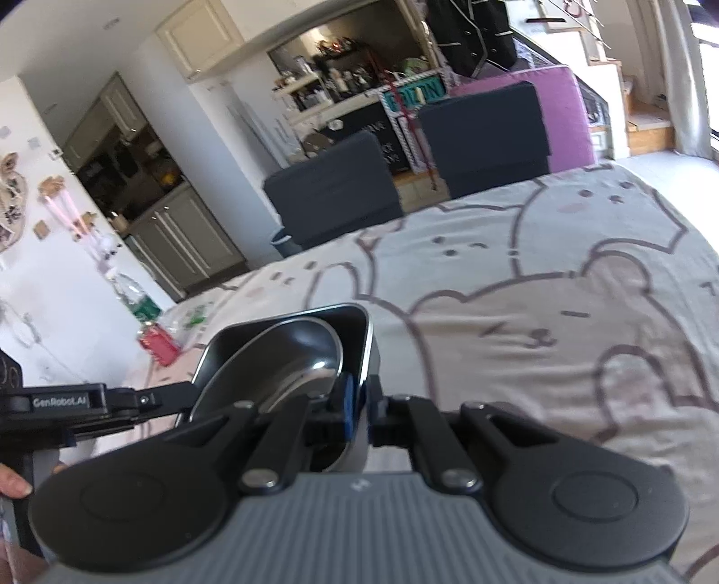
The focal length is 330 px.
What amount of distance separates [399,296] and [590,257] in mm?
277

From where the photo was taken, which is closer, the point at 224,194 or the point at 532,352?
the point at 532,352

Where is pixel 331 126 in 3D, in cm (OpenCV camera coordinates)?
(-17.8, -113.4, 190.8)

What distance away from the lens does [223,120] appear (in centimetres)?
190.8

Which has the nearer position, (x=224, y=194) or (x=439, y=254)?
(x=439, y=254)

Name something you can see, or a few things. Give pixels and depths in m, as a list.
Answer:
- plastic bottle (139, 301): 0.650 m
- red packet (157, 341): 0.608 m
- steel bowl (278, 364): 0.201 m

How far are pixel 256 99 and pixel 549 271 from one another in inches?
99.83

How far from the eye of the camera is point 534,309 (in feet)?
1.17

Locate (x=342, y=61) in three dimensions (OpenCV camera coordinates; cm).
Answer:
(-10.8, -152.5, 169.2)

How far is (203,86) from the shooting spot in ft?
5.68

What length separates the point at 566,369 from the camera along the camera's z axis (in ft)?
0.94

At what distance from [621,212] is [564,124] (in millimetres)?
1512

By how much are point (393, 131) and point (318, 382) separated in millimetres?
2008

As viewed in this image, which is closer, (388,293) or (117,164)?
(388,293)

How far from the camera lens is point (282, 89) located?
5.780 feet

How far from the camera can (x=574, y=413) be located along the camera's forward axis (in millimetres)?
251

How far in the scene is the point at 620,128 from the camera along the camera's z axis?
1.49 metres

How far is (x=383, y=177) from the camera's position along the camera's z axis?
0.97 meters
